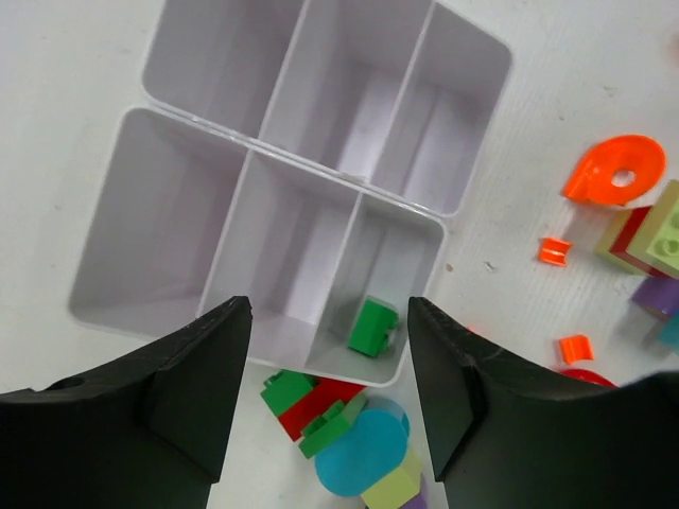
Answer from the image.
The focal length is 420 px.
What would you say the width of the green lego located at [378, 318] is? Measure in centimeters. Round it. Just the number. 2
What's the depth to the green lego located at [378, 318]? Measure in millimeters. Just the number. 256
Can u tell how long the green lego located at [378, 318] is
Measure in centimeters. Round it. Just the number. 3
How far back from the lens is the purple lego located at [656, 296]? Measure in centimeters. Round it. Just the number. 26
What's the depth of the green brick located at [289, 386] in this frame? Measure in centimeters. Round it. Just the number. 27
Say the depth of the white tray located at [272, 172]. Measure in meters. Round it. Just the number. 0.21
